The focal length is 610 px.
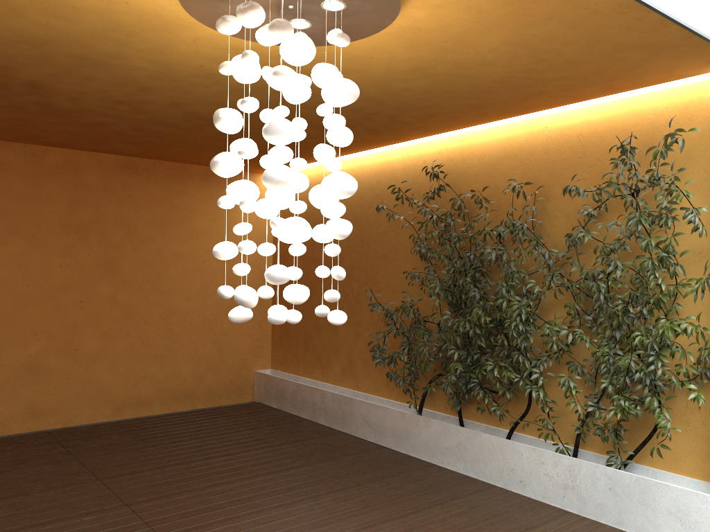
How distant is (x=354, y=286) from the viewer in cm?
683

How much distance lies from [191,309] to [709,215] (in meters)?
5.63

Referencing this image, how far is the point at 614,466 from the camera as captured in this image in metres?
4.22

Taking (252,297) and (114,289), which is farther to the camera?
(114,289)

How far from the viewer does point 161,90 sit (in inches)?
173

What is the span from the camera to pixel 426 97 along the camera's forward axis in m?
4.49

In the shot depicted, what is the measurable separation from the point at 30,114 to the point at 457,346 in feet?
13.6

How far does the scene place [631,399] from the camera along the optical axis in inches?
164

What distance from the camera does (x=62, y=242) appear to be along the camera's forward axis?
6.60 metres

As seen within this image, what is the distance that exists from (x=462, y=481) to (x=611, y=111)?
10.2 ft

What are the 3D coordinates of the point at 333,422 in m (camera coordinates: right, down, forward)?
(-0.24, 1.71, 6.68)

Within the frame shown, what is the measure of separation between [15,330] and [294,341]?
10.2ft

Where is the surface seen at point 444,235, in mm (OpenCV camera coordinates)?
(838, -284, 5781)

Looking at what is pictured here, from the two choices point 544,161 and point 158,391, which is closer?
point 544,161

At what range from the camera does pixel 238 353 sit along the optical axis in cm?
791

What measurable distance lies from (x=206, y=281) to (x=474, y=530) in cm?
468

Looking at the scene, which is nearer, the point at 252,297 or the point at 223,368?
the point at 252,297

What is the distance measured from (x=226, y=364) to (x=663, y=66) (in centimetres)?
590

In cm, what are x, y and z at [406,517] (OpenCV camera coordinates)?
(36, 175, 429)

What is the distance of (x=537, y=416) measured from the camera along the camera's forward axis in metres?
4.72

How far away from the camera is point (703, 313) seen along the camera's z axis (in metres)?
3.98

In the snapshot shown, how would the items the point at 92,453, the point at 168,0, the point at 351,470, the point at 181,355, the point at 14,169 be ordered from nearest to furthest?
the point at 168,0
the point at 351,470
the point at 92,453
the point at 14,169
the point at 181,355

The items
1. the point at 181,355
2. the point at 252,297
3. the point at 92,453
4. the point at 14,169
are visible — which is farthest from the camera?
the point at 181,355
